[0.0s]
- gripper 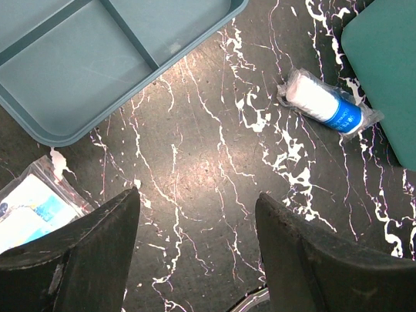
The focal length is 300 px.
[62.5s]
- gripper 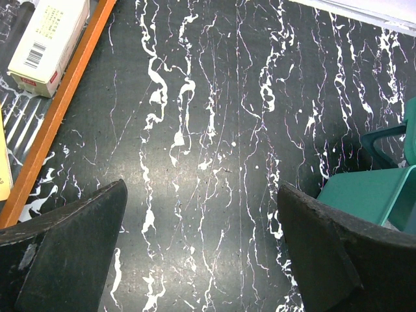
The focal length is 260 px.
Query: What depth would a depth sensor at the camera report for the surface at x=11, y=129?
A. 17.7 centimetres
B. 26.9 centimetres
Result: B
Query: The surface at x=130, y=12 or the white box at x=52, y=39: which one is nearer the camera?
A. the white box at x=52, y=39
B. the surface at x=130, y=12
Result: A
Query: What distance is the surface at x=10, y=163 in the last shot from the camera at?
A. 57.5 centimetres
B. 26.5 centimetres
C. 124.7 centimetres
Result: B
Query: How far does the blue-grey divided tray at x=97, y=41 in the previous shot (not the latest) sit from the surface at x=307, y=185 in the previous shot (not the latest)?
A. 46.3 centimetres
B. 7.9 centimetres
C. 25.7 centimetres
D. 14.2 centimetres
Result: C
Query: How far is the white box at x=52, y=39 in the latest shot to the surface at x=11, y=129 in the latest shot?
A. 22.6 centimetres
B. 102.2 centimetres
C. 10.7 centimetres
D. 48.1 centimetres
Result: C
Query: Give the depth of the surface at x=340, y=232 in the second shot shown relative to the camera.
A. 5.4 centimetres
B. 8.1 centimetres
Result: B
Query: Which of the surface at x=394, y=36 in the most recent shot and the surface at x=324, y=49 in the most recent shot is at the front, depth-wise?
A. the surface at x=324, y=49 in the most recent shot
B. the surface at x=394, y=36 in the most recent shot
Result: A
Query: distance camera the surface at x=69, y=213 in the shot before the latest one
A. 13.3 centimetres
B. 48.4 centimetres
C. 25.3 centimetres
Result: C
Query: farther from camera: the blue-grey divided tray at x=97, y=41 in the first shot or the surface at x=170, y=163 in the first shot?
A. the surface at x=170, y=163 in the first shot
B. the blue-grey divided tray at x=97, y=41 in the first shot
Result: A
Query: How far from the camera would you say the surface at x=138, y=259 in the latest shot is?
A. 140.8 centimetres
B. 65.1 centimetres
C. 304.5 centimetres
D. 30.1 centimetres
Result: D
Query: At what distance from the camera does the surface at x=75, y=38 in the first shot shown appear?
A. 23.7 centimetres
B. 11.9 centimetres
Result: A
